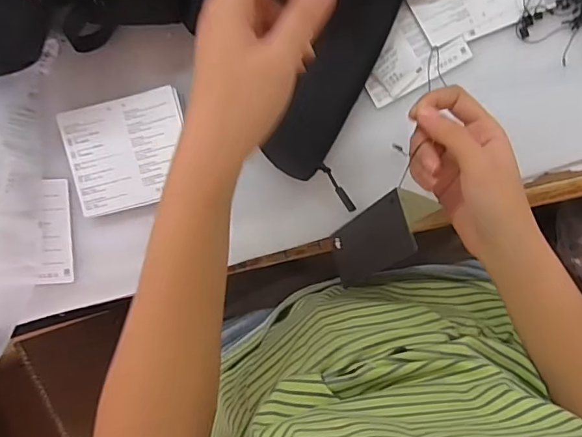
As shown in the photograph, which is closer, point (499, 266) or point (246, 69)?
point (246, 69)

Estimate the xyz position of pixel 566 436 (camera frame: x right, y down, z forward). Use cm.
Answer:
(15.7, 12.4, 25.1)

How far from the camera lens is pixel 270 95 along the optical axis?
279mm

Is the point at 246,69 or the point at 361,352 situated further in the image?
the point at 361,352

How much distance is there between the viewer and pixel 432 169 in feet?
1.06

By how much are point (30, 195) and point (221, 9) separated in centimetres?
27.6

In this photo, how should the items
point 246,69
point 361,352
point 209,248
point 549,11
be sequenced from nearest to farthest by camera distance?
point 246,69 → point 209,248 → point 361,352 → point 549,11

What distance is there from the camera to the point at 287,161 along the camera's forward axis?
417 mm

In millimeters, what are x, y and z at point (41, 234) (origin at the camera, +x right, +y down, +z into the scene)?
(-209, 15, 464)

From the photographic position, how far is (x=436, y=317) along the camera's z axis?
0.37 meters

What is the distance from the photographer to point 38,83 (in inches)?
18.15

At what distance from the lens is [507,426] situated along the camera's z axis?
273 millimetres

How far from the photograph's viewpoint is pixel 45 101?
46.7cm

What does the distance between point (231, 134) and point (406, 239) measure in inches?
5.52

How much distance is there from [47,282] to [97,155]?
11.7 cm

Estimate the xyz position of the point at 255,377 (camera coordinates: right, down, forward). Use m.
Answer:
(-0.027, 0.132, 0.409)

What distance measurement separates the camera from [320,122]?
408mm

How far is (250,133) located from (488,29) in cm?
27.6

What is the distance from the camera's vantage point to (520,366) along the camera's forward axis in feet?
1.15

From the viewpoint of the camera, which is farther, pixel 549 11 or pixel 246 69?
pixel 549 11

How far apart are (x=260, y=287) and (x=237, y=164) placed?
0.27m

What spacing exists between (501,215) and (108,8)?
343 mm

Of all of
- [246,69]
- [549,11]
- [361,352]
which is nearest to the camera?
[246,69]
